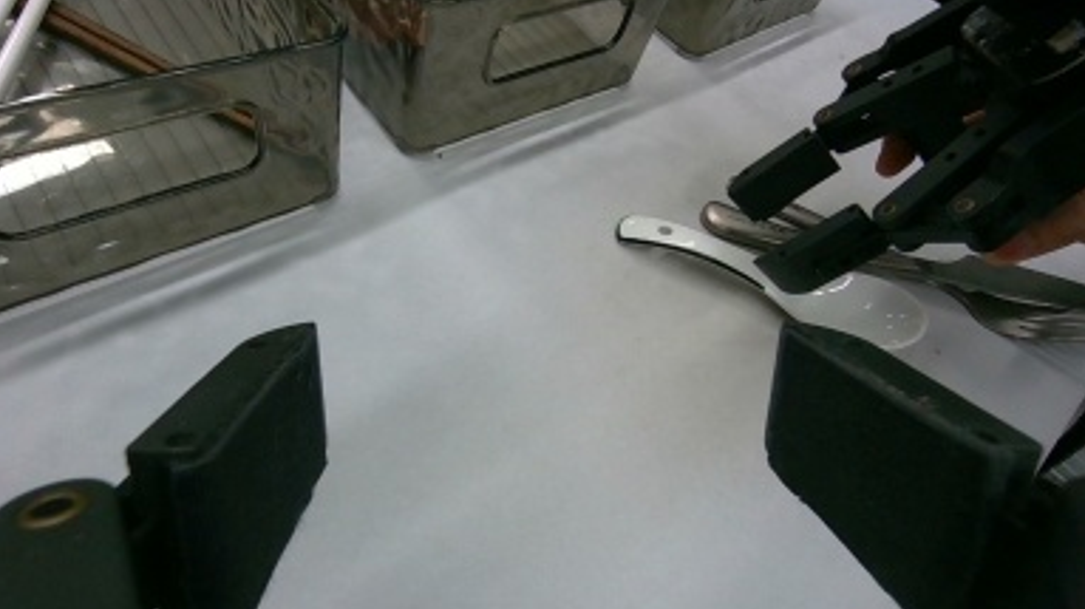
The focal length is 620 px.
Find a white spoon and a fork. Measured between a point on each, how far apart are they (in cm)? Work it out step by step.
White spoon: at (859, 304), depth ≈ 27.9 cm
Fork: at (1018, 321), depth ≈ 30.3 cm
Difference in the image plane ≈ 9.5 cm
Depth difference = 30.3 - 27.9 = 2.4 cm
Straight-line distance = √(difference in the image plane² + depth difference²) = √(9.5² + 2.4²) = 9.8 cm
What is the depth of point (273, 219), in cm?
24.7
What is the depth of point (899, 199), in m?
0.203
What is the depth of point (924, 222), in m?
0.199
